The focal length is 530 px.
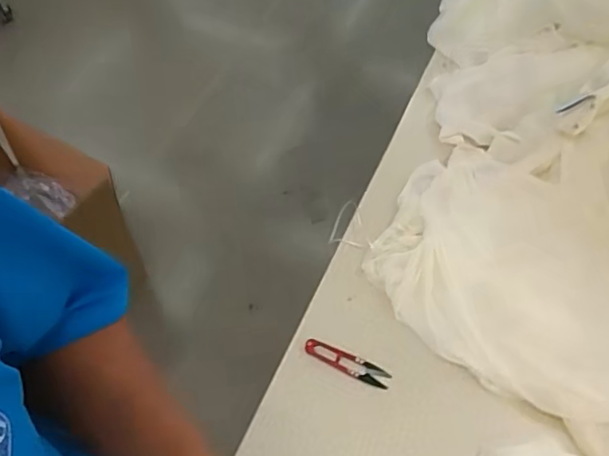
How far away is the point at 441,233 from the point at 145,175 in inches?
54.92

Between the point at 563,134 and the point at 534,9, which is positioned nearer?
the point at 563,134

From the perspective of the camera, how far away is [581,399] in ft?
1.811

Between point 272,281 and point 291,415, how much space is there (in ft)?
3.919

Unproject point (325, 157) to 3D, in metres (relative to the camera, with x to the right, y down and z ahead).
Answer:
(0.064, -0.213, 1.608)

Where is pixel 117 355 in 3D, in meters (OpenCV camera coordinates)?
(-0.127, 0.087, 0.364)

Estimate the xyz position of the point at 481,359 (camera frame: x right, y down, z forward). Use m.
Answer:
(0.198, 0.148, 0.598)

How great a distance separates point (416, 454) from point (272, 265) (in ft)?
4.036

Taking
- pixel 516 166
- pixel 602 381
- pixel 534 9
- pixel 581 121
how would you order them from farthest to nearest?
1. pixel 534 9
2. pixel 516 166
3. pixel 581 121
4. pixel 602 381

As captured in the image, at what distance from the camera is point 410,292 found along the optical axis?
64.2 centimetres

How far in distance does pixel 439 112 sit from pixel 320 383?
44.2 centimetres

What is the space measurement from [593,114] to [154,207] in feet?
4.851

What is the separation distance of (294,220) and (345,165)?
0.802ft

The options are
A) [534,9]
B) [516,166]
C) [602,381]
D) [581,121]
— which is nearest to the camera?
[602,381]

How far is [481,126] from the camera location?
2.529ft

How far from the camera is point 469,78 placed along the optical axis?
2.663 feet

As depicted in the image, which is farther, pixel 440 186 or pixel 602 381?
pixel 440 186

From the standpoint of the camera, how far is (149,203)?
184.0 cm

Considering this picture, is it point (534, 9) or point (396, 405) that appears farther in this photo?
point (534, 9)

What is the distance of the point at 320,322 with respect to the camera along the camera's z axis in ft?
2.074

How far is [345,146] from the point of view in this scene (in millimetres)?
1572

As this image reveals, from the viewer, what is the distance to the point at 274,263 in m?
1.756

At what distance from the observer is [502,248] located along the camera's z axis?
0.649m
